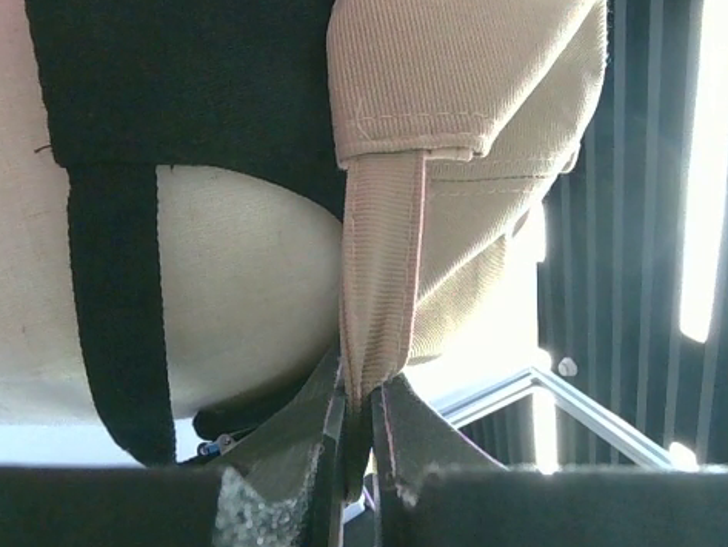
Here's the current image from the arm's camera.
Of the two, pixel (270, 214) and pixel (645, 238), which is closest to the camera?

pixel (270, 214)

what is distance of pixel (636, 322) to the camera
Report lengths in cm. Leave out the unit.

250

farther from camera: pixel (605, 108) than pixel (559, 438)?

nope

is pixel (133, 168) further away than 20 centimetres from cam

nope

Estimate depth: pixel (140, 304). Report lengths in cm. Leave out the unit.

13

distance from pixel (605, 108) to pixel (270, 214) (cm)? Leave out the unit.

234

